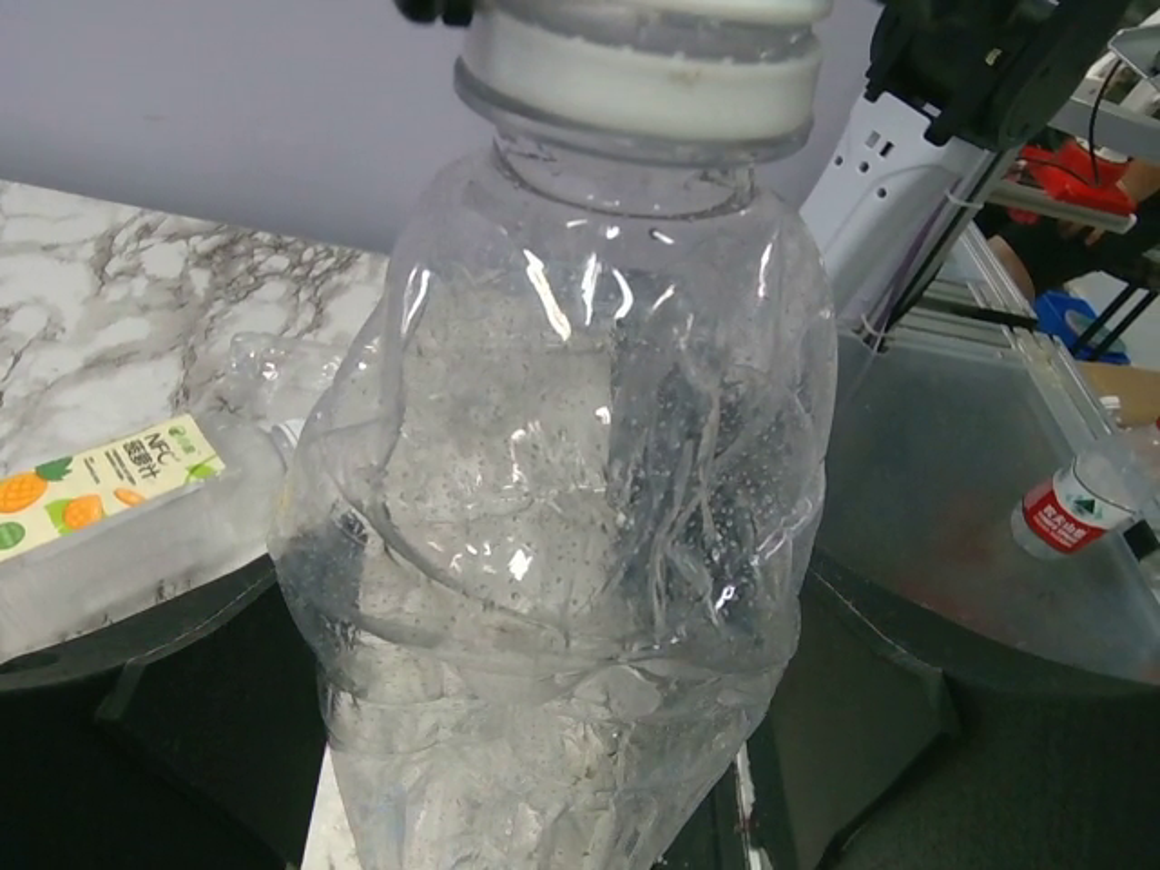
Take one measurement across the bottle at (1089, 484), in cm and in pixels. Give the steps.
Real size ≈ 6.8 cm
Endpoints: (1072, 462), (1121, 527)
Size in pixels = √((1121 - 1072)² + (527 - 462)²) = 81 px
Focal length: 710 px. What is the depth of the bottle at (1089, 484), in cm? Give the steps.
Depth = focal length × real size / size in pixels = 710 × 6.8 / 81 = 59.6 cm
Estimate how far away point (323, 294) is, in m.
0.68
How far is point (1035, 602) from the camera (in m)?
0.62
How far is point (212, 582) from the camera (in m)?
0.10
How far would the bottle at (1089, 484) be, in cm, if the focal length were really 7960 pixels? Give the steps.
Depth = focal length × real size / size in pixels = 7960 × 6.8 / 81 = 668.2 cm
